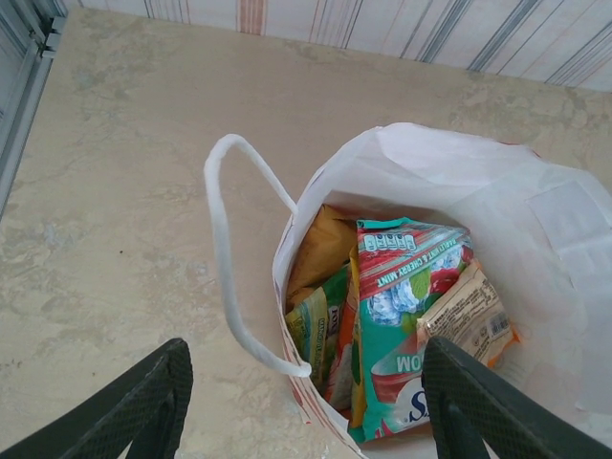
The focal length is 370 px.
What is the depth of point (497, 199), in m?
0.281
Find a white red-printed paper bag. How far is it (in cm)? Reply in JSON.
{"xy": [536, 215], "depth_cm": 25.9}
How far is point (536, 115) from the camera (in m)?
0.577
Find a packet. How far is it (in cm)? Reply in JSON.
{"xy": [413, 260], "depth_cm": 26.3}
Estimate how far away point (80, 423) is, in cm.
5.9
